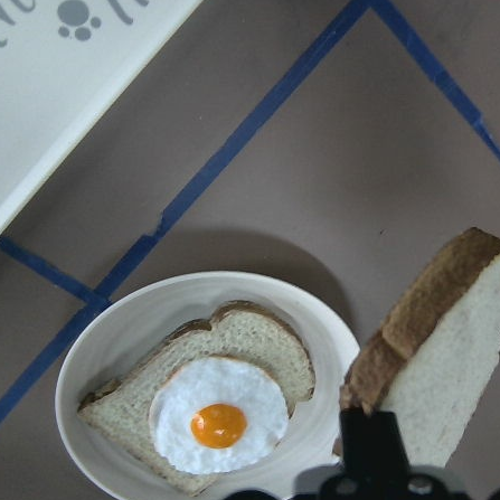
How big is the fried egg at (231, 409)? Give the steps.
Actual size ≈ 8.8 cm
Endpoints: (151, 430), (283, 397)
Size in pixels = √((283 - 151)² + (430 - 397)²) = 136 px
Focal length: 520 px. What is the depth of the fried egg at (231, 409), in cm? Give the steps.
Distance = focal length · actual size / size in pixels = 520 · 8.8 / 136 = 33.6 cm
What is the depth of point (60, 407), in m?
0.314
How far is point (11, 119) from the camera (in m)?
0.271
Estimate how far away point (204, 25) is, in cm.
27.4
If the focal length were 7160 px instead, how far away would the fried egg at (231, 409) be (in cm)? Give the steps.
Distance = focal length · actual size / size in pixels = 7160 · 8.8 / 136 = 463.3 cm
